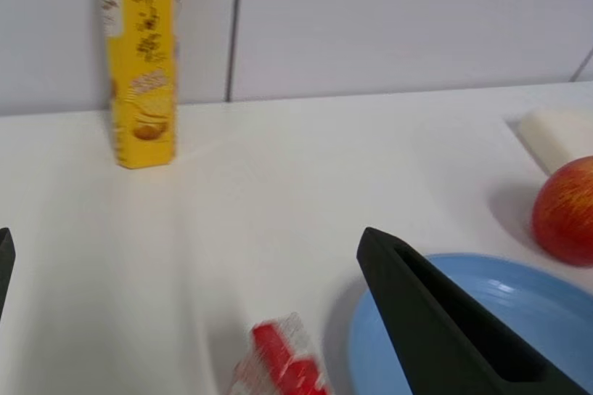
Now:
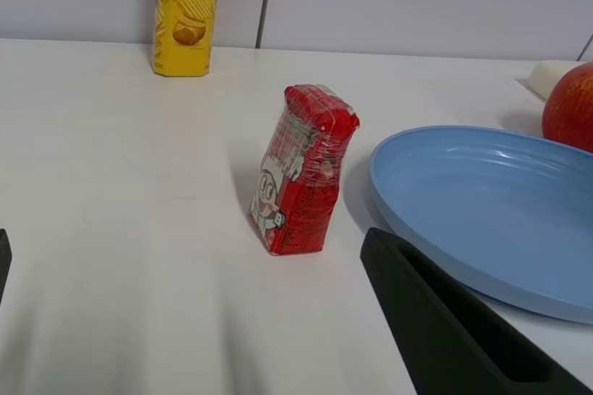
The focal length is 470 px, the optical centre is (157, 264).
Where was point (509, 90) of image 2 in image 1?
[499, 143]
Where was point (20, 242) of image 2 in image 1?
out of view
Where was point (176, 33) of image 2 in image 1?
[137, 131]
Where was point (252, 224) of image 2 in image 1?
out of view
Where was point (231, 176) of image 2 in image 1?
[205, 336]
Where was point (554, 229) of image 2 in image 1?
hidden
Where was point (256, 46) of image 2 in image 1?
[227, 100]
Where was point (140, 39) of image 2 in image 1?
[99, 105]
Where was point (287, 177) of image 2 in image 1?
out of view
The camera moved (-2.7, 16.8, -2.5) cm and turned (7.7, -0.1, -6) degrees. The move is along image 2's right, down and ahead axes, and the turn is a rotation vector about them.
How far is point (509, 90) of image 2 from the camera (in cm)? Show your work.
In image 1: (499, 143)
Lens distortion: small
With the camera's turn undone = (499, 143) rotated by (-7.7, 0.1, 6) degrees = (501, 244)
Parallax in y = 244 − 90 = 154 px
Pixels from centre = 244 − 264 = -20 px
Depth = (focal length × move down − pixels from centre × move ahead) ÷ parallax = (470 × 16.8 − (-20) × (-2.5)) ÷ 154 = (7896 − 50) ÷ 154 = 7846 ÷ 154 = 50.9 cm
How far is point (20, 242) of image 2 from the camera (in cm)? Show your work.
In image 1: out of view, so can't triangulate
Depth ≈ 28.7 cm
